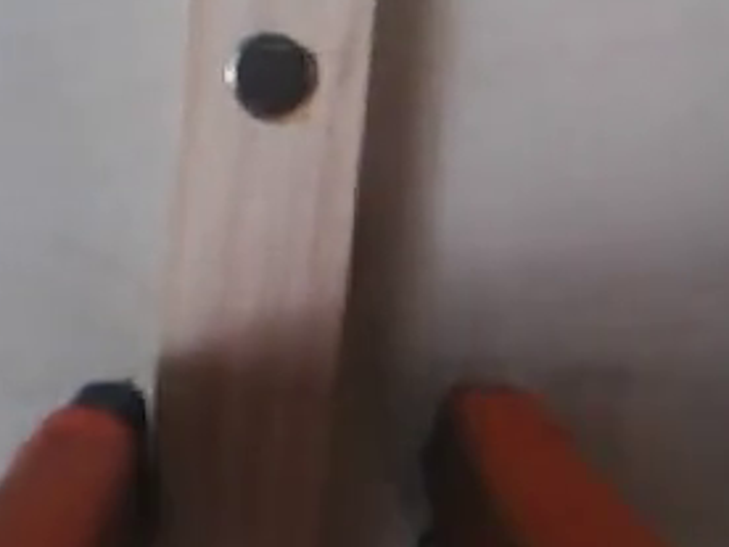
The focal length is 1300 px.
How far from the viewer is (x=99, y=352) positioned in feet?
0.434

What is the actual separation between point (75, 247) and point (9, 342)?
0.012 m

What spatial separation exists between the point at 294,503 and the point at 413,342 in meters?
0.022

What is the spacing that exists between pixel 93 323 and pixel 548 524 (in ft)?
0.184

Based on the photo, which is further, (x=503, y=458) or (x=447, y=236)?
(x=447, y=236)

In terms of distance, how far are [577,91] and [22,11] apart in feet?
0.176

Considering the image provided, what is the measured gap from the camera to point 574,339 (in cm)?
13.0

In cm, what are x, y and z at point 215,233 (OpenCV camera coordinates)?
(-1.3, -0.3, 11.0)

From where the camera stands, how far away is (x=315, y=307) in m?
0.111

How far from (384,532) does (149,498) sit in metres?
0.031

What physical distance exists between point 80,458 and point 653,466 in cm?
6.1

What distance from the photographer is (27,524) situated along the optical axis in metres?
0.090

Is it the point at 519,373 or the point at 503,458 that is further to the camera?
the point at 519,373

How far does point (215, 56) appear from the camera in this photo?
10.6cm

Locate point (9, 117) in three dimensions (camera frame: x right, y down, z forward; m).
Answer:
(-0.035, -0.015, 0.126)

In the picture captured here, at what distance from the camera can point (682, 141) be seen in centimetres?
12.4

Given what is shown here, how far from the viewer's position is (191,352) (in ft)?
0.368

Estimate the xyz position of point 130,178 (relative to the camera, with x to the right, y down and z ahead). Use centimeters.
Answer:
(-2.3, -0.9, 12.7)

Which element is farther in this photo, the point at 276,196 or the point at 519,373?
the point at 519,373

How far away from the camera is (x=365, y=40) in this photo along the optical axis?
0.348ft

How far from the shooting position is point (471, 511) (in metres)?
0.106
